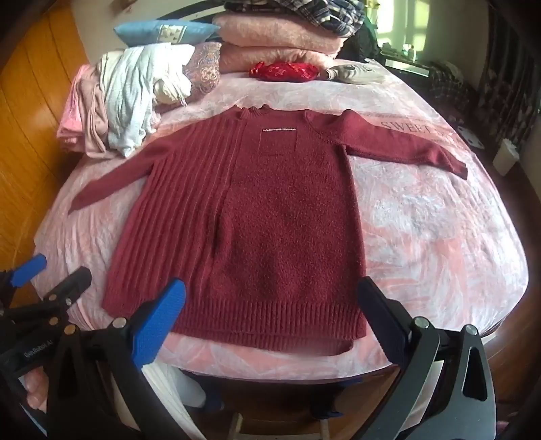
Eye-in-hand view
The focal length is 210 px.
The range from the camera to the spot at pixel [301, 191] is 373 millimeters.
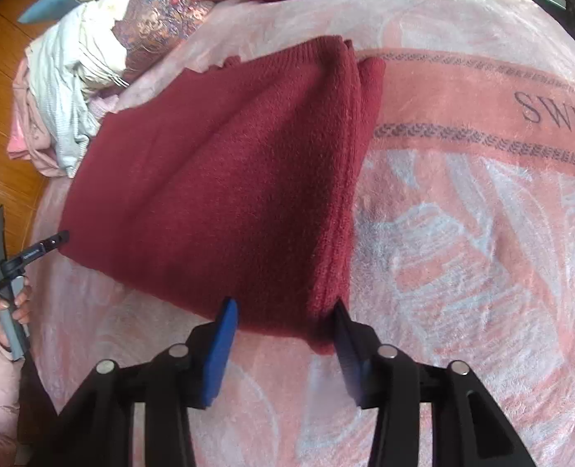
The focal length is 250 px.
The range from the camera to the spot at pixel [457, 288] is 128 millimeters.
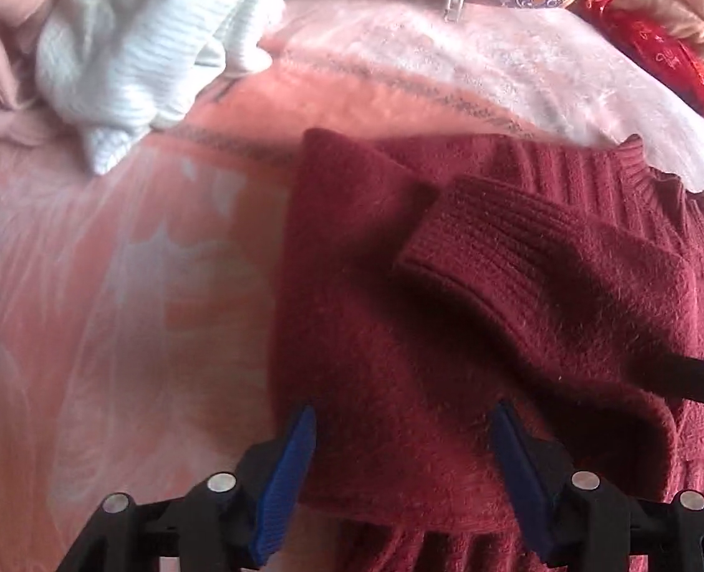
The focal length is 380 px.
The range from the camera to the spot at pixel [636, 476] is 117 millimeters.
